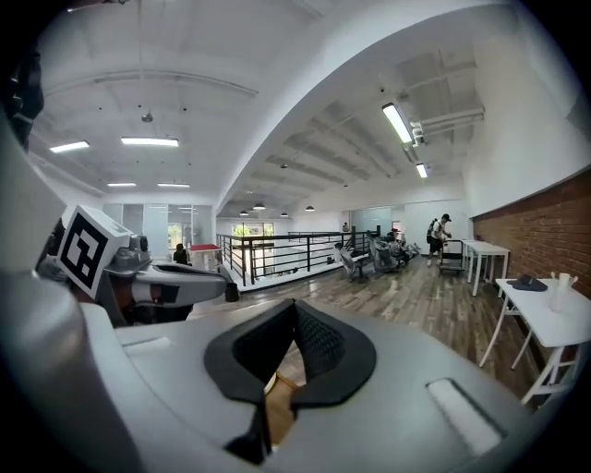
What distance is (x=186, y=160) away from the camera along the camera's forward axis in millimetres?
3813

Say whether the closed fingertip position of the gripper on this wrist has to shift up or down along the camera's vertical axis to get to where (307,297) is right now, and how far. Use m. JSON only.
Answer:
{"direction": "down", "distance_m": 1.044}

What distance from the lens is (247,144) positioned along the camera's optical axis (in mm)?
2030

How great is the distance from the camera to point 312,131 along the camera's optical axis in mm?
2923

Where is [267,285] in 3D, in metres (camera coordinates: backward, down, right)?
(-2.547, 1.034, -0.544)

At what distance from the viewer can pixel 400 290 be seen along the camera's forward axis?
2.053m

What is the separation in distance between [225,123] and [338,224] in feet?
16.298

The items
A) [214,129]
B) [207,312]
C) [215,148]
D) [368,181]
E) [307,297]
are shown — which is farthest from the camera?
[368,181]

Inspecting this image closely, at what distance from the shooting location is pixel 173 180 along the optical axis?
450.0 centimetres

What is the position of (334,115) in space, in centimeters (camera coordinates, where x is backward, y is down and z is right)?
(-225.1, -230.7, 77.4)

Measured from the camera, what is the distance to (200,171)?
476.5 cm

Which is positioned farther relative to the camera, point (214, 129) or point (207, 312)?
point (214, 129)

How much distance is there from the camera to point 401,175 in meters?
4.534

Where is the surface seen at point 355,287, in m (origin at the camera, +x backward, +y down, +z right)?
(-2.423, 1.076, 1.142)

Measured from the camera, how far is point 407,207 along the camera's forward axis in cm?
446.9

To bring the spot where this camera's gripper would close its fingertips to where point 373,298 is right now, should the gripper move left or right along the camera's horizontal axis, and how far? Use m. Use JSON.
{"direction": "right", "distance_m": 1.248}

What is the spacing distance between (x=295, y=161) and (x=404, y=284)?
472.8 centimetres

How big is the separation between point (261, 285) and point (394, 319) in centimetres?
221.7

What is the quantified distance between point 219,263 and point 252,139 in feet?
7.916

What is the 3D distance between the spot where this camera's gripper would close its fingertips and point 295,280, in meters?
2.972

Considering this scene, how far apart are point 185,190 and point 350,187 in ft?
23.744

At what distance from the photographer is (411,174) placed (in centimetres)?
421.2

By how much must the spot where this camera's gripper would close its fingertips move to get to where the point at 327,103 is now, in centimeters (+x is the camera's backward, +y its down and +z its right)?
(-78.3, -108.9, 26.4)

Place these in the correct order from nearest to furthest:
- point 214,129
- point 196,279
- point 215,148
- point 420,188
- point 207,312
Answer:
point 196,279
point 207,312
point 214,129
point 215,148
point 420,188

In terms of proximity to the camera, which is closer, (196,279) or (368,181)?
(196,279)

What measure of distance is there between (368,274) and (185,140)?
566.2 cm
